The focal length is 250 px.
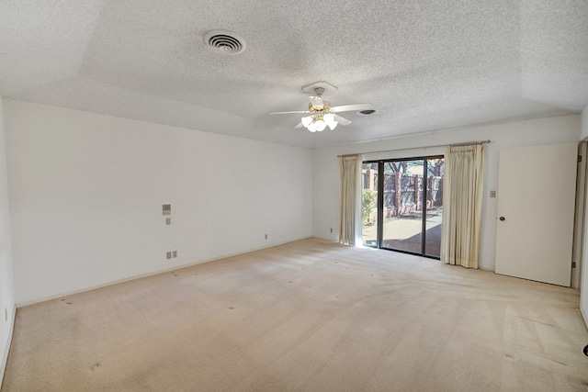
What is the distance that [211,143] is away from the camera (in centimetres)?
482

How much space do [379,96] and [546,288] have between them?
3640mm

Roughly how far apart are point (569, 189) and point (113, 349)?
236 inches

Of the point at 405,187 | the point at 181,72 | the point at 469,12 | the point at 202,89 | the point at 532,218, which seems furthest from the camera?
the point at 405,187

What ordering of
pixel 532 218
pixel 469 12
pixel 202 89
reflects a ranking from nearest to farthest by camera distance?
pixel 469 12 < pixel 202 89 < pixel 532 218

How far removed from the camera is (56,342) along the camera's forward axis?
2328mm

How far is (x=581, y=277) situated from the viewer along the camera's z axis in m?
3.47

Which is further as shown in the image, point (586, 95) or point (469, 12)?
point (586, 95)

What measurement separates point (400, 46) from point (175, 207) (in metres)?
4.03

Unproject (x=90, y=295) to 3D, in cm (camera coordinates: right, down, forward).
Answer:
(-276, 134, 333)

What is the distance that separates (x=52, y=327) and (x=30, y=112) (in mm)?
2551

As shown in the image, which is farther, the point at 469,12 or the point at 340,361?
the point at 340,361

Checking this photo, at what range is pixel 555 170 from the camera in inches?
143

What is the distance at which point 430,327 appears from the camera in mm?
2570

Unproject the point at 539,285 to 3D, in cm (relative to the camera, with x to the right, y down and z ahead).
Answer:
(366, 133, 366)

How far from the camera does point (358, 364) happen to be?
2.04m

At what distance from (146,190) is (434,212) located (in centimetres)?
538

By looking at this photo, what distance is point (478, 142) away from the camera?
4328 millimetres

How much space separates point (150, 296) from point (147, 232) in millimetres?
1139

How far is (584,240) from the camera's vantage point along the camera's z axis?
3.10m

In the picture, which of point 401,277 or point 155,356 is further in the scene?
point 401,277

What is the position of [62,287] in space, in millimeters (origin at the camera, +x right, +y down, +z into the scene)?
(-3078, 1224, 3279)

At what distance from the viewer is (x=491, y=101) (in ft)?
10.6
